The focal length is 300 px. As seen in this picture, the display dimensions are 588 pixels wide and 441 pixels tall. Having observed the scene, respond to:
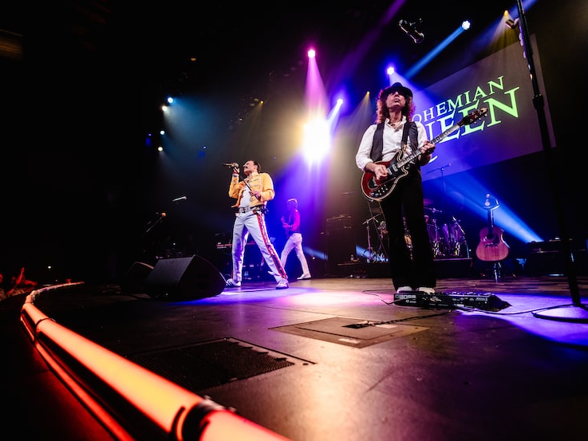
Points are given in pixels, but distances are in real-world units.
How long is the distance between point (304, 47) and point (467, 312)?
23.5 feet

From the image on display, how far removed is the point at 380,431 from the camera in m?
0.67

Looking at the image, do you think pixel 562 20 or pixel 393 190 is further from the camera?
pixel 562 20

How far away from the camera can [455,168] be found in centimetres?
720

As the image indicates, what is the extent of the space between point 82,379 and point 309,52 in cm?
829

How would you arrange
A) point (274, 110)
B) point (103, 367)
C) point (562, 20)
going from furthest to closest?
point (274, 110), point (562, 20), point (103, 367)

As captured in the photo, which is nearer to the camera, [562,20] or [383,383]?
[383,383]

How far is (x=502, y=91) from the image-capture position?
6.53 m

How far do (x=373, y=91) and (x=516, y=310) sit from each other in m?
8.27

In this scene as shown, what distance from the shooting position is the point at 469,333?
5.10 feet

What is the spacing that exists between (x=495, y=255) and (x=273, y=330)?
230 inches

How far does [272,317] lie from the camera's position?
2277mm

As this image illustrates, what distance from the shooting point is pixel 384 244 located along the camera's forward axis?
8.42 m

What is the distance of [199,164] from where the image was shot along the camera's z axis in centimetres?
1205

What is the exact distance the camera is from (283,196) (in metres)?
10.8

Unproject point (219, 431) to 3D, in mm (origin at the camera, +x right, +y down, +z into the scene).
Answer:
(-115, 323, 458)

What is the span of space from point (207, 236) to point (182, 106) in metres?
4.88

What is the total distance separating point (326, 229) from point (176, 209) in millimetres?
6564

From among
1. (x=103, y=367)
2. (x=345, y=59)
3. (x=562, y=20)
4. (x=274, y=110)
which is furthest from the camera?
(x=274, y=110)

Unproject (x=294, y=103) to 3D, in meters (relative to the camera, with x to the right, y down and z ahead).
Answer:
(-0.02, -3.71, 9.51)

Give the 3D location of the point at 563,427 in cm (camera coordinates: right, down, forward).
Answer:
(56, 43, 65)

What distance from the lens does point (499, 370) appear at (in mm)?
1029

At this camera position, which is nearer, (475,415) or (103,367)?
(475,415)
